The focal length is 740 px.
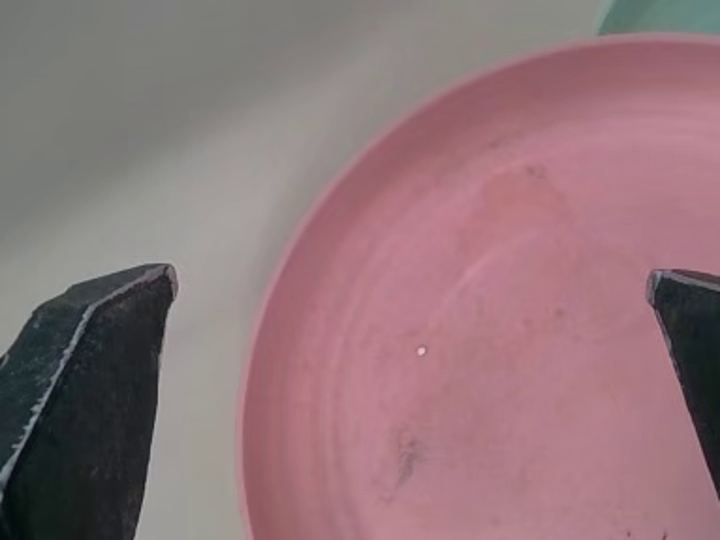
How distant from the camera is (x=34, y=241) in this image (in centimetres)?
21.7

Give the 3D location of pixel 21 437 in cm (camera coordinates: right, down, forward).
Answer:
(-2.8, 1.4, 6.3)

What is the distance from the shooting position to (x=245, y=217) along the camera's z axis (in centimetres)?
21.7

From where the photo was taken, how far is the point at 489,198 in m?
0.21

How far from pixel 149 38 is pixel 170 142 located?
37mm

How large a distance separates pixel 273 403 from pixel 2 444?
0.456 feet

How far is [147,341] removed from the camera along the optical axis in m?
0.09

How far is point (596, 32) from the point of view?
219 mm

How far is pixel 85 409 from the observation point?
72 millimetres

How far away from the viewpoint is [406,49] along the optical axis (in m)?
0.23

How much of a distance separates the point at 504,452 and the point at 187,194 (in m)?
0.12

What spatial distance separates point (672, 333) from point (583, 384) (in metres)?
0.11

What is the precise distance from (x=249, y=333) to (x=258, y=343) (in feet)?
0.04

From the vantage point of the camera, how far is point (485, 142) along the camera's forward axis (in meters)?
0.21

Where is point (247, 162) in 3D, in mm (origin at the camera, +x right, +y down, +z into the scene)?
(-33, -32, 222)

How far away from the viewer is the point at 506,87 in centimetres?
20.7

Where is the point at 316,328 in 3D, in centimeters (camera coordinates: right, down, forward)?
(-1.1, 1.6, 20.6)

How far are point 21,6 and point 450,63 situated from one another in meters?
0.14
